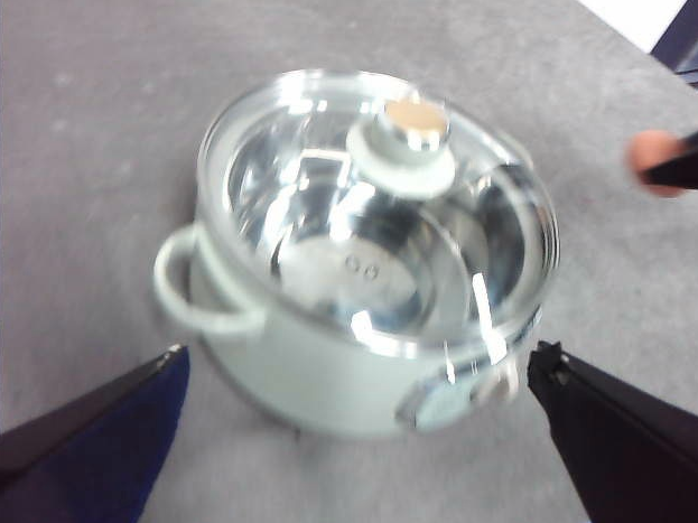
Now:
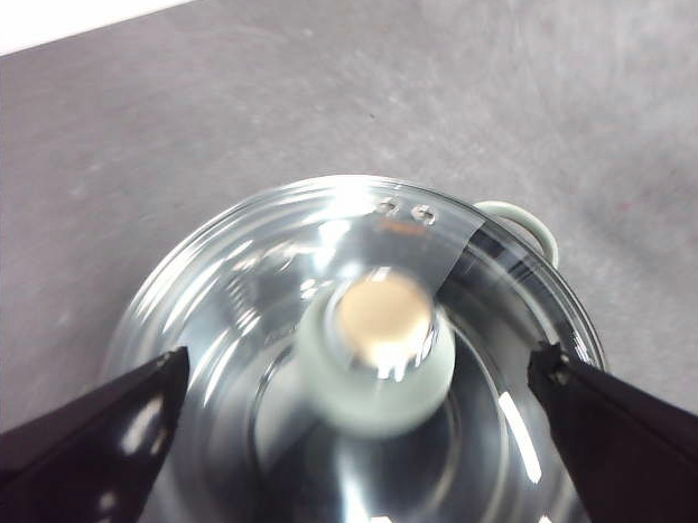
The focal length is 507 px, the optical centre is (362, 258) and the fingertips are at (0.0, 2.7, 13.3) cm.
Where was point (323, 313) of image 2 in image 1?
[373, 122]
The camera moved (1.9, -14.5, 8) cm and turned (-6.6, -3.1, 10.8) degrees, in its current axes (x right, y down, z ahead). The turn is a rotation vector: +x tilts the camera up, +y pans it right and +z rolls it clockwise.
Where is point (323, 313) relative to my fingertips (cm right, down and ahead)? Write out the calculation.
In image 1: (373, 122)
Lens distortion: small
Corrected for the turn = (373, 122) rotated by (6.6, 3.1, -10.8) degrees = (369, 55)
Parallax in y = 55 - 313 = -258 px
Pixels from centre = 55 - 258 = -203 px
Depth = (focal length * move down - pixels from centre * move ahead) / parallax = (507 * (-14.5) - (-203) * 8) / (-258) = (-7351.5 - (-1624)) / (-258) = -5727.5 / (-258) = 22.2 cm
Right of the camera = (x - centre x) * depth / focal length = (323 - 362) * 22.2 / 507 = -1.7 cm
Down from the camera = (y - centre y) * depth / focal length = (313 - 258) * 22.2 / 507 = 2.4 cm
Offset = (right, down, depth) - fingertips = (-1.7, 2.4, 22.2) - (0.0, 2.7, 13.3) = (-1.7, -0.3, 8.9) cm
Would closing now pinch that exact spot? no
